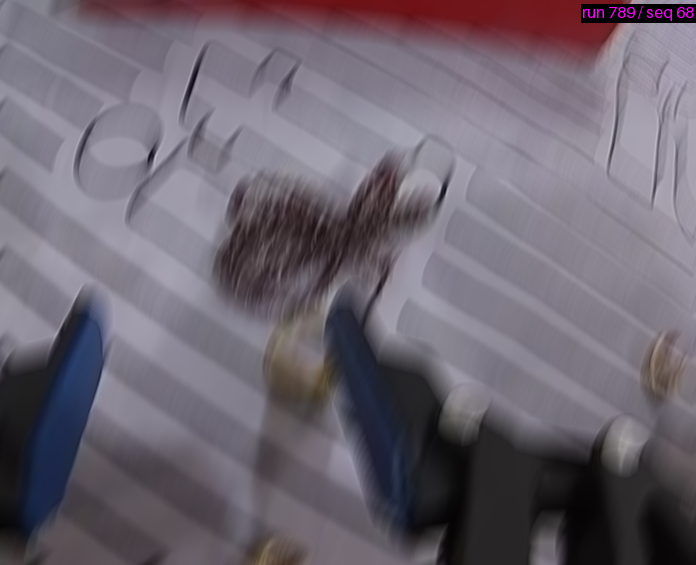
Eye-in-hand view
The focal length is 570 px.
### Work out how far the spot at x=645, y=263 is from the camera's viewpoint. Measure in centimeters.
20.3

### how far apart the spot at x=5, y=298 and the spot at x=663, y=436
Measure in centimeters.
21.6

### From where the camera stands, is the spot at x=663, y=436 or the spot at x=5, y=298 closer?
spot at x=5, y=298

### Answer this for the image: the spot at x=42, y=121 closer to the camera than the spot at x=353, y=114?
Yes

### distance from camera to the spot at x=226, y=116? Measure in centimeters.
17.9

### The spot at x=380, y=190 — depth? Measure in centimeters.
18.0

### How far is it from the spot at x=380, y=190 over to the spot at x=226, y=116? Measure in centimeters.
5.7

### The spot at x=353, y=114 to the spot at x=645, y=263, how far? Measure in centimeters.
13.0

